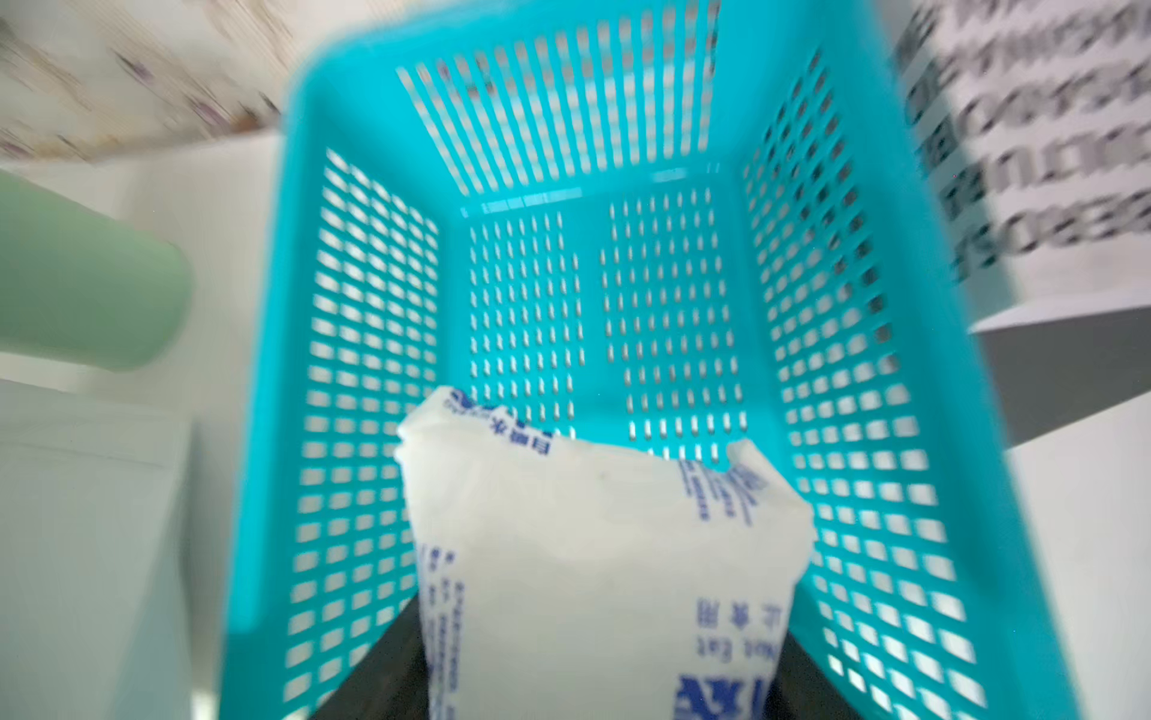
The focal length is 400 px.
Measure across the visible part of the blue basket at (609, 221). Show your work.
Physical size ≈ 26.4 cm
Edge pixels: (259, 360), (978, 360)
Size in pixels = 978 - 259 = 719 px
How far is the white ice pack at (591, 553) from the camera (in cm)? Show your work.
Physical size ≈ 6.3 cm
Edge pixels: (418, 553), (810, 553)
Size in pixels = 810 - 418 = 392 px
Distance from the camera = focal length × physical size / size in pixels = 400 × 6.3 / 392 = 6.4 cm
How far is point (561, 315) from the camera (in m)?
0.26
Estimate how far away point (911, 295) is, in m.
0.14
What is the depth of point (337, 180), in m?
0.21
